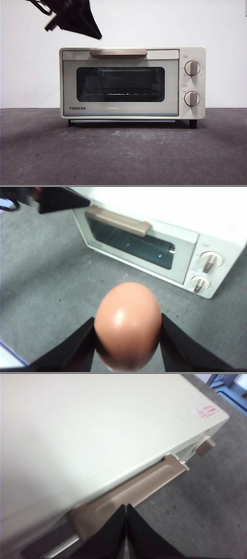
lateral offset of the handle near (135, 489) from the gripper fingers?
Right: 0.008 m
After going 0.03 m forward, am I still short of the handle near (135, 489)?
Yes
